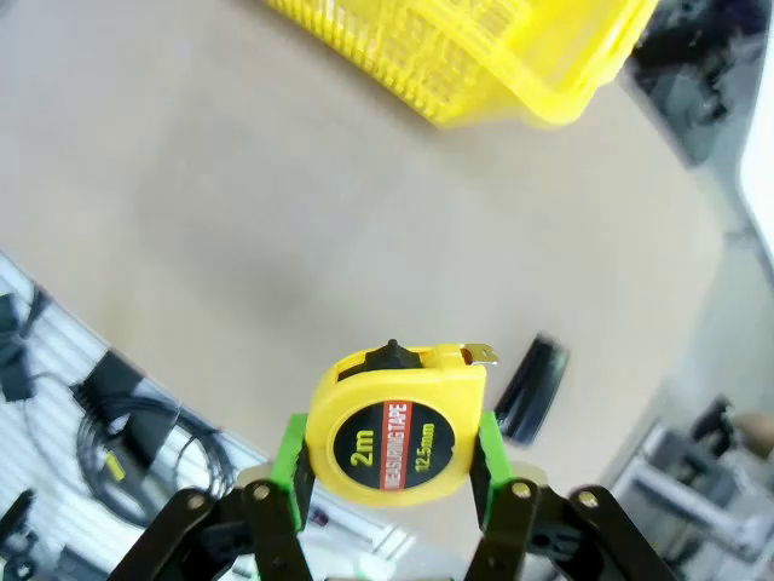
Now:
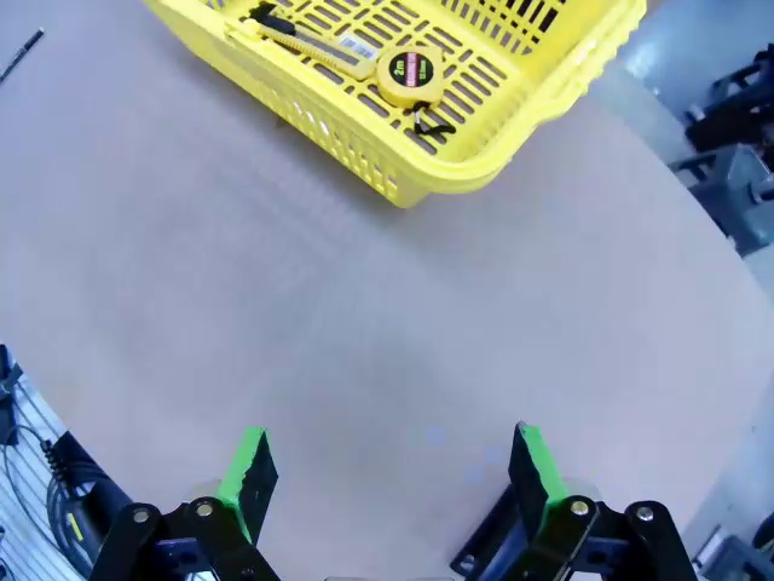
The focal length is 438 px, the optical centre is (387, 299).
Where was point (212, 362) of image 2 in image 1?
[281, 254]
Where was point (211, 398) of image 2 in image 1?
[282, 289]
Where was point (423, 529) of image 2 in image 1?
hidden
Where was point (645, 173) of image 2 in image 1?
[624, 89]
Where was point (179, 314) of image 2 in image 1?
[244, 212]
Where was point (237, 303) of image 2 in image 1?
[302, 196]
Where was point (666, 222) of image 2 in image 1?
[642, 128]
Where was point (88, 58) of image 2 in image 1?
out of view
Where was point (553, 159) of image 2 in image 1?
hidden
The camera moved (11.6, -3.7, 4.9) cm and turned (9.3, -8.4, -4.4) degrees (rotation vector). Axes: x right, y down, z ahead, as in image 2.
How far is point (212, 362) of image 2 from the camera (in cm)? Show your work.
Match in image 1: (281, 254)
Lens distortion: too large to triangulate
Depth ≈ 36.3 cm
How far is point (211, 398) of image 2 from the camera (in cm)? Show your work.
Match in image 1: (282, 289)
Lens distortion: too large to triangulate
Depth ≈ 36.2 cm
